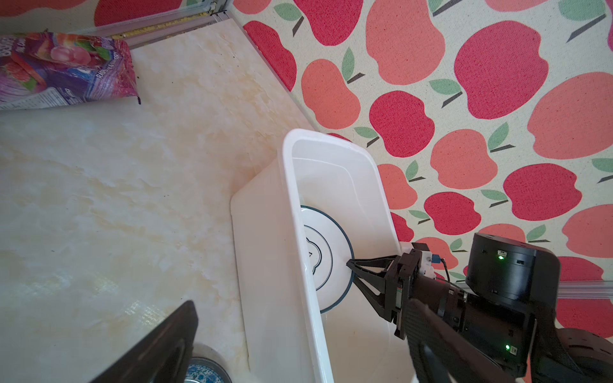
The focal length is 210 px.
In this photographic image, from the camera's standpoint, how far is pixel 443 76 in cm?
47.4

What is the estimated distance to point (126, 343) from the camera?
0.777 ft

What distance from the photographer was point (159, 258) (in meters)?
0.279

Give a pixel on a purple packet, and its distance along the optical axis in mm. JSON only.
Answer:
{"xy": [59, 69], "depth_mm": 214}

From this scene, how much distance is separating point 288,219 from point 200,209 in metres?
0.172

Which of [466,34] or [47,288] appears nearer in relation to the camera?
[47,288]

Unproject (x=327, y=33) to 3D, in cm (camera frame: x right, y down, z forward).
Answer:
(5.9, -33.5, 49.8)

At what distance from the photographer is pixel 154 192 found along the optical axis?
0.969 feet

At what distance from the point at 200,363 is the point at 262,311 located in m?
0.095

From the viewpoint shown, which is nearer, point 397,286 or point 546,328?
point 546,328

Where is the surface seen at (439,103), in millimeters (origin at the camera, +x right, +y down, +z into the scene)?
(325, -188, 510)

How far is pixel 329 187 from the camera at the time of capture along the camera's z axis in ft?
1.331

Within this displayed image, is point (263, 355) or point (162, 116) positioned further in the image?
point (162, 116)

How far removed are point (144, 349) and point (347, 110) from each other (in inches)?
23.85

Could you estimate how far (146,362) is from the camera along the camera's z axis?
65 mm

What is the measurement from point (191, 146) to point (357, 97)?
0.422 m

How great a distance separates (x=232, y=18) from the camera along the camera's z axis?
0.546m

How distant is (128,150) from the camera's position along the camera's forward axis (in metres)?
0.289
